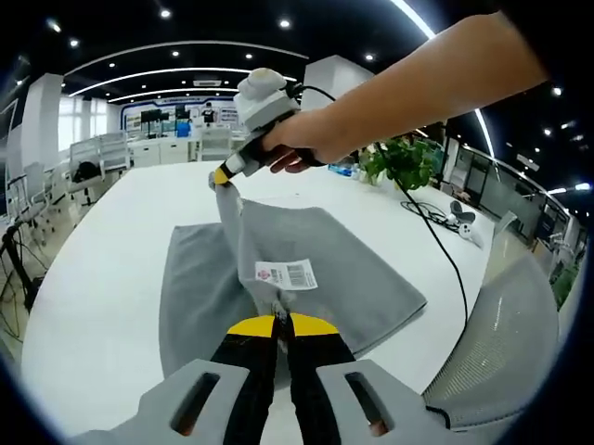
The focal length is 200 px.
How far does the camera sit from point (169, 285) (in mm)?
231

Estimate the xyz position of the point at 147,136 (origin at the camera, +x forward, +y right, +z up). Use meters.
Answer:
(4.156, -4.200, 2.664)

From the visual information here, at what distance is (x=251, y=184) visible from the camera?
2.232 feet

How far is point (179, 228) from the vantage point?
36.1cm

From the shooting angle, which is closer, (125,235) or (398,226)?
(125,235)

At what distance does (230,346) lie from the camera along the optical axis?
0.243 ft

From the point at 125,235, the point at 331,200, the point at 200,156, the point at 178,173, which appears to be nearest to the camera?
the point at 125,235

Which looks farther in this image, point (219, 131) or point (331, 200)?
point (219, 131)

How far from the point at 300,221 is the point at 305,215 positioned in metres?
0.037

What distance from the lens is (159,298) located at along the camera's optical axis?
20.5 cm

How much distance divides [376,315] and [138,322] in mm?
313

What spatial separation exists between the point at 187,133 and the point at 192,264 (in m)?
3.463

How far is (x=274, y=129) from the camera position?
0.225 m

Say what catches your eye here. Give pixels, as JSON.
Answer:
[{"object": "counter", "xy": [93, 278]}]

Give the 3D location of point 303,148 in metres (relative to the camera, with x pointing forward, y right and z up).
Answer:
(0.234, 0.016, 0.099)

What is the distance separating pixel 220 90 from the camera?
4.977m

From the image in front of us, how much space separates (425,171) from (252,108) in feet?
2.681

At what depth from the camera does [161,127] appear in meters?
4.278
